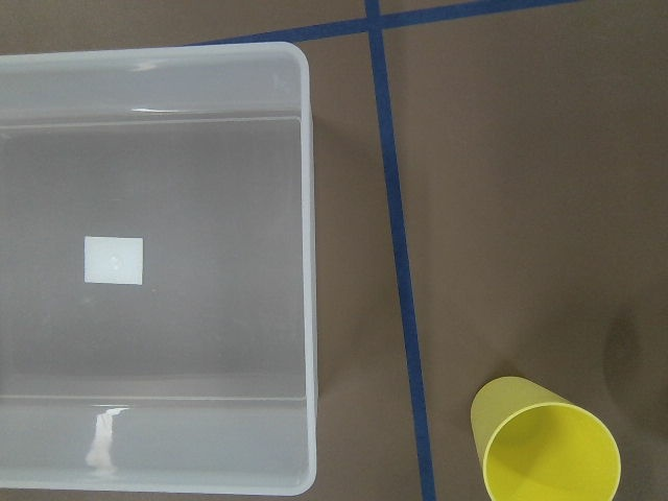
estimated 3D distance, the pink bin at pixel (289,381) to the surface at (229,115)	not in the image
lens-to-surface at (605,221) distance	34 cm
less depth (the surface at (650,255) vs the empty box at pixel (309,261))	the empty box at pixel (309,261)
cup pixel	(546,443)
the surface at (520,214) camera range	34 cm
